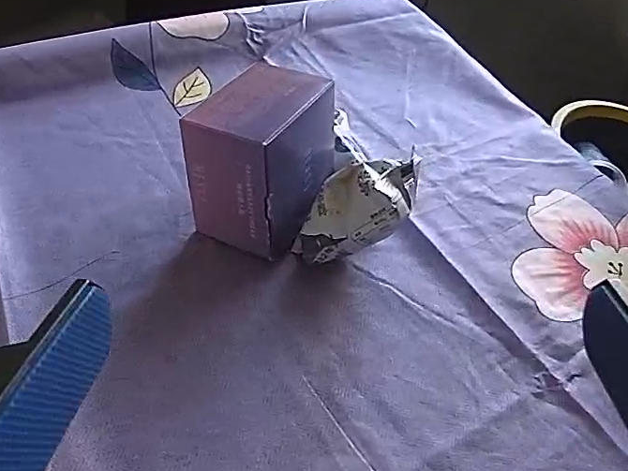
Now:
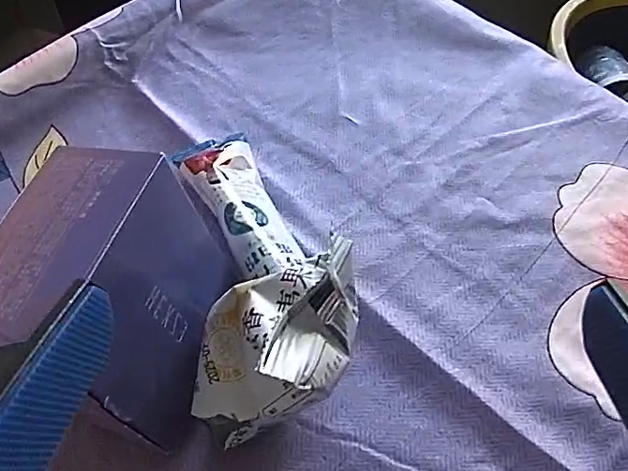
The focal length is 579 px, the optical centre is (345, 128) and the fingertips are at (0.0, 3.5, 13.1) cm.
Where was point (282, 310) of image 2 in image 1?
[382, 176]
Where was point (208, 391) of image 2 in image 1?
[316, 220]
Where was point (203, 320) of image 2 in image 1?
[322, 183]
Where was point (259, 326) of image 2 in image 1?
[368, 177]
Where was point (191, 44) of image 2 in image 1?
[309, 48]
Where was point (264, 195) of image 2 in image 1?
[355, 143]
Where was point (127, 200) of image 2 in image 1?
[301, 104]
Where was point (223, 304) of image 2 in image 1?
[339, 174]
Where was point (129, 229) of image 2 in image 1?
[298, 122]
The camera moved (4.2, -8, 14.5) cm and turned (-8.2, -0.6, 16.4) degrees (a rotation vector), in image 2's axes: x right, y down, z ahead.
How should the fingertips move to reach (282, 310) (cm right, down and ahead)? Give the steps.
Match in image 1: (382, 176)
Lens distortion: small
Without the rotation = (382, 176) rotated by (8.2, 0.6, -16.4) degrees = (388, 81)
Shift in y = 81 − 310 = -229 px
Pixels from centre = 81 − 128 = -47 px
Depth = (focal length × move down − pixels from centre × move ahead) / shift = (579 × (-8) − (-47) × 14.5) / (-229) = (-4632 − (-681.5)) / (-229) = -3950.5 / (-229) = 17.3 cm
Right of the camera ≈ -1.9 cm
Down from the camera ≈ 5.6 cm
From the fingertips = (right, down, depth) − fingertips = (-1.9, 5.6, 17.3) − (0.0, 3.5, 13.1) = (-1.9, 2.1, 4.2) cm
Would closing now pinch that exact spot? no
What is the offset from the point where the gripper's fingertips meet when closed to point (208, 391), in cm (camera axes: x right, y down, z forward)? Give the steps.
Match in image 1: (316, 220)
Lens distortion: too large to triangulate
Depth ≈ 17.5 cm
Right of the camera ≈ -4.6 cm
Down from the camera ≈ 8.8 cm
From the fingertips = (right, down, depth) − fingertips = (-4.6, 8.8, 17.5) − (0.0, 3.5, 13.1) = (-4.6, 5.3, 4.4) cm
Would closing now pinch that exact spot? no
